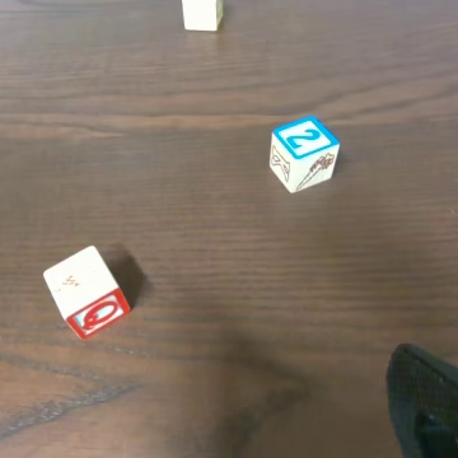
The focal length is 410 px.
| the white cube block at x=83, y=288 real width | 31mm |
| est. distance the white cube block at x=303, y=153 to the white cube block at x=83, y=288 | 142mm |
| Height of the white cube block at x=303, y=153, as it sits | 32mm |
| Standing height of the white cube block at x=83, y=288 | 27mm |
